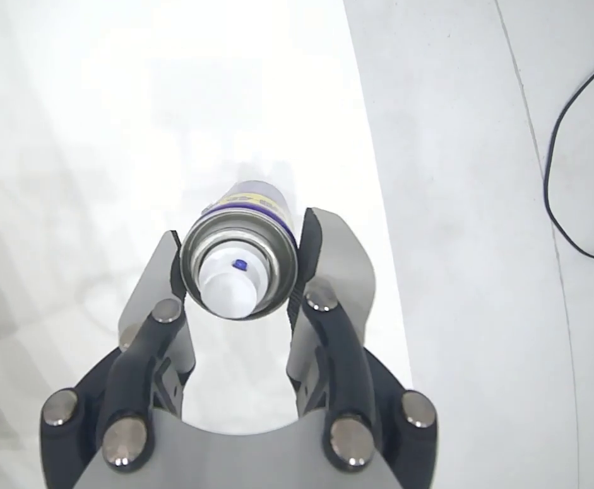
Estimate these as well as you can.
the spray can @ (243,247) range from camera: 9 cm.
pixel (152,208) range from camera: 20 cm.
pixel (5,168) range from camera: 18 cm.
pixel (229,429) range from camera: 27 cm.
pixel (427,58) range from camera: 70 cm.
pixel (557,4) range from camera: 68 cm.
